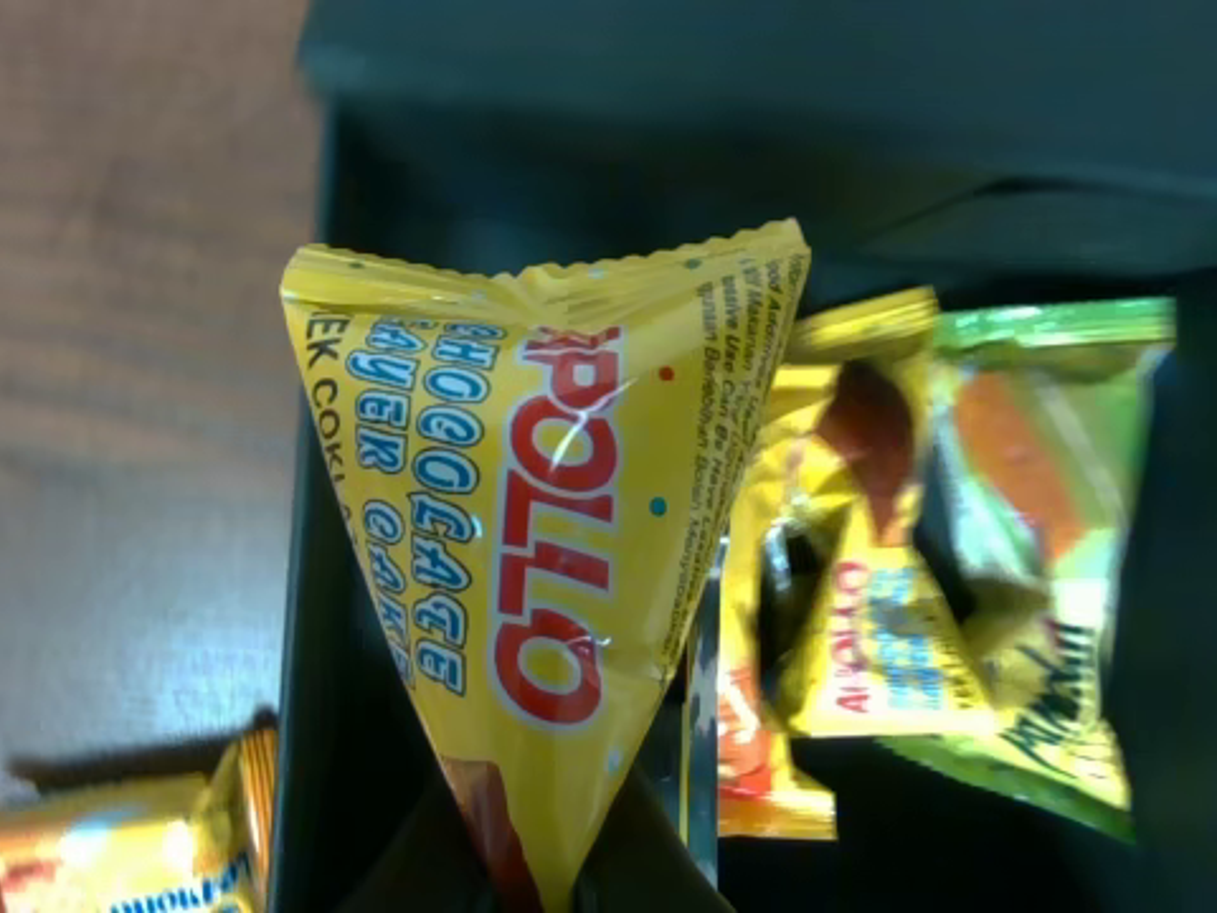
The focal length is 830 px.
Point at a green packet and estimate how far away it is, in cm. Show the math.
Position in the image: (1048, 366)
Edges: (1006, 792), (1048, 304)
Span in pixels = √((1048 - 1006)² + (792 - 304)²) = 490 px
Actual span ≈ 11.8 cm
Depth = focal length × actual span / span in pixels = 830 × 11.8 / 490 = 20.0 cm
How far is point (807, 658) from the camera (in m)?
0.190
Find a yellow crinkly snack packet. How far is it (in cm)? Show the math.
Position in the image: (878, 675)
Edges: (830, 311), (888, 731)
Span in pixels = √((888 - 830)² + (731 - 311)²) = 424 px
Actual span ≈ 10.3 cm
Depth = focal length × actual span / span in pixels = 830 × 10.3 / 424 = 20.2 cm
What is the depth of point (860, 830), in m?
0.227
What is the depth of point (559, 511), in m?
0.069
